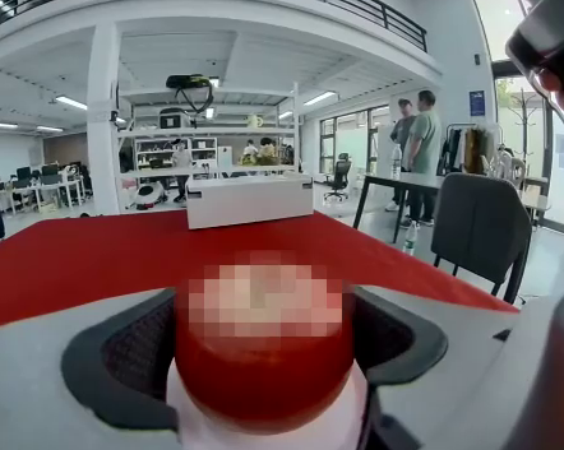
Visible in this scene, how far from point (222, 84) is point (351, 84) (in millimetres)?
3076

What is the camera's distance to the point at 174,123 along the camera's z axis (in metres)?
1.670

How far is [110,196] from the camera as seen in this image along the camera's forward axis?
147.0 centimetres

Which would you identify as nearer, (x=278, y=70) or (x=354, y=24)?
(x=354, y=24)

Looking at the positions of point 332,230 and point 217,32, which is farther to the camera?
point 217,32

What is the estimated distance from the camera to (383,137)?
13.116 feet

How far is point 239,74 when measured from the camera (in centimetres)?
316.0

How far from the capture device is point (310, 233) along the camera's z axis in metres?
0.320

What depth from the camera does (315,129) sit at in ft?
17.647

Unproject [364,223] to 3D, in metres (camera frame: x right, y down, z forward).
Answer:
(1.130, 0.000, 2.586)

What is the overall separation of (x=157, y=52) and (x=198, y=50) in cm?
67.7

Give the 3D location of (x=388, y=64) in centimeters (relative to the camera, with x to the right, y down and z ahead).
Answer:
(176.8, -244.6, 223.0)

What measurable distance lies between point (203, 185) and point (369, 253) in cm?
27.9

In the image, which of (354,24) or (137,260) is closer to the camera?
(137,260)

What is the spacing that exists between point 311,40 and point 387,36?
1.325 meters

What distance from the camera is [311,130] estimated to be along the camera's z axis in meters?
5.451

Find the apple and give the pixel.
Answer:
[263, 362]

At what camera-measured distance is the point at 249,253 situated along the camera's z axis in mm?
260
